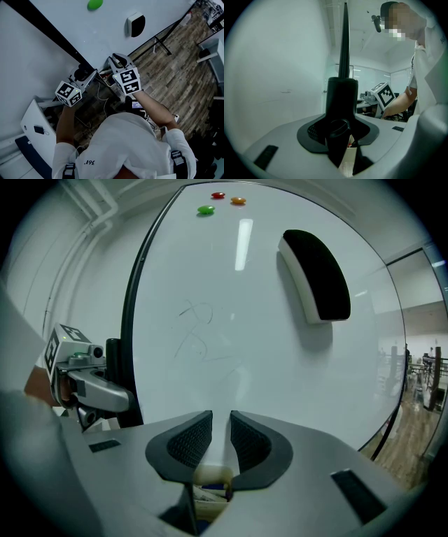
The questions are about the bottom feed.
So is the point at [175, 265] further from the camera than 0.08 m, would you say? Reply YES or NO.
YES
